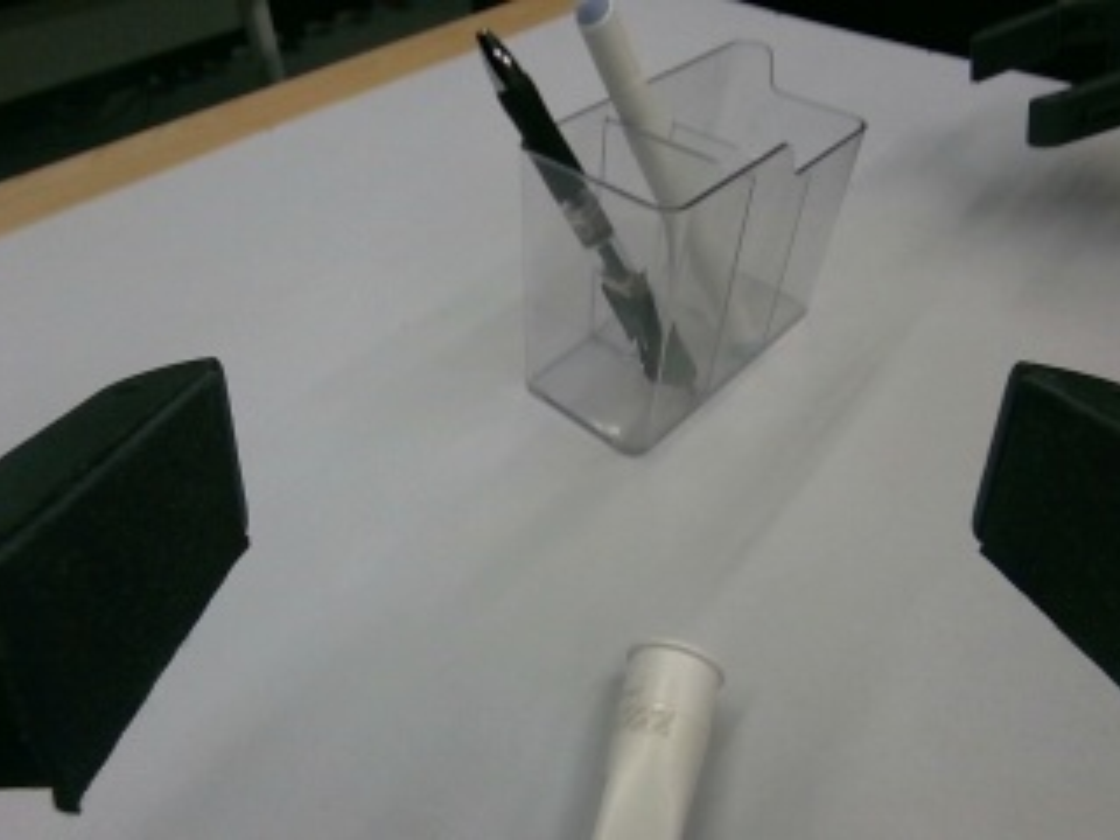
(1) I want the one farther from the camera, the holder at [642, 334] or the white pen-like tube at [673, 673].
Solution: The farther one is the holder.
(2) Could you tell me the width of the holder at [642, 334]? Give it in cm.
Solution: The holder at [642, 334]: about 14.9 centimeters.
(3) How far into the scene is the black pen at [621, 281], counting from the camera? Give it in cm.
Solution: Depth: 23.4 centimeters.
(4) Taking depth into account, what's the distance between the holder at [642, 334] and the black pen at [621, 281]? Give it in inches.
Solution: It comes to 0.8 inches.
